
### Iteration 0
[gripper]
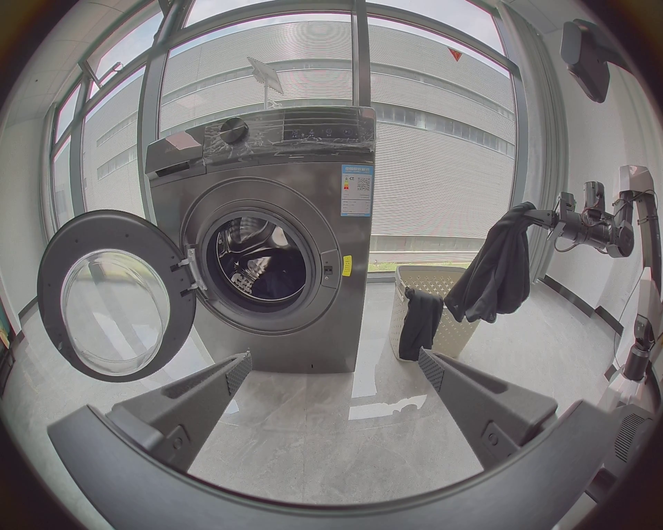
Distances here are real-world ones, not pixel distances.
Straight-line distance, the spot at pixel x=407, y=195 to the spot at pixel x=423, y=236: 348 mm.
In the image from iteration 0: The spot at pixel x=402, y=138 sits 962 mm from the camera.
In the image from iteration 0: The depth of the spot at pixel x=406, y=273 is 746 mm.

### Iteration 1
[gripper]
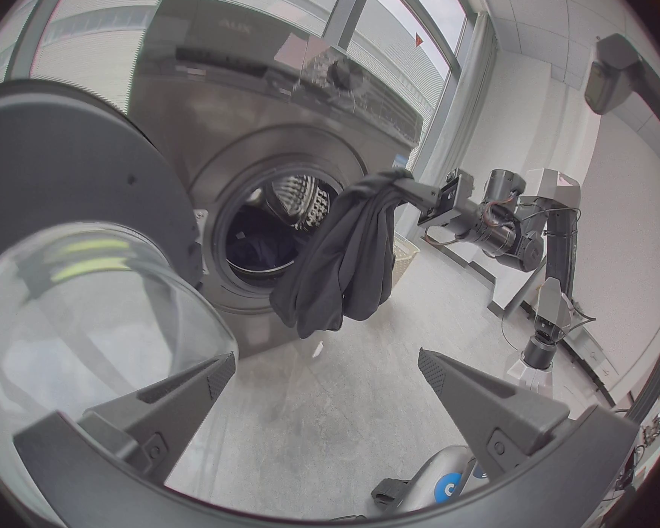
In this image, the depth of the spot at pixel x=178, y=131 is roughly 172 mm.
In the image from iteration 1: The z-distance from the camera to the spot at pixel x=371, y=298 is 284 mm.
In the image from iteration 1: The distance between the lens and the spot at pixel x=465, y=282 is 1838 mm.
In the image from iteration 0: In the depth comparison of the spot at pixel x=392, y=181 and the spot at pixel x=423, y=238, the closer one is the spot at pixel x=392, y=181.
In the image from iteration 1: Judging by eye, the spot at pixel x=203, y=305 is 169 mm from the camera.
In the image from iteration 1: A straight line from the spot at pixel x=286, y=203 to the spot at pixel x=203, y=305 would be 581 mm long.
